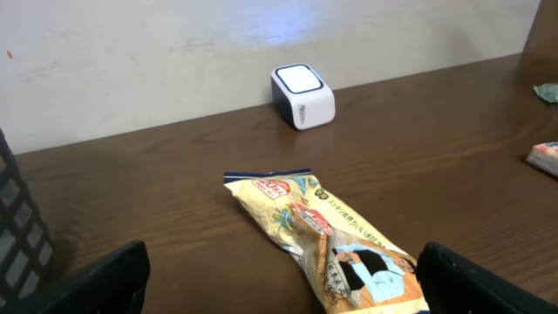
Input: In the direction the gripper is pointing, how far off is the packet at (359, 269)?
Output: Close to 3.0 in.
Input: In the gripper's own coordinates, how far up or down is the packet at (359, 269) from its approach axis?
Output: Shift 3.5 in down.
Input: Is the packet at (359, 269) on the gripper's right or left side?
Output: It's right for the packet at (359, 269).
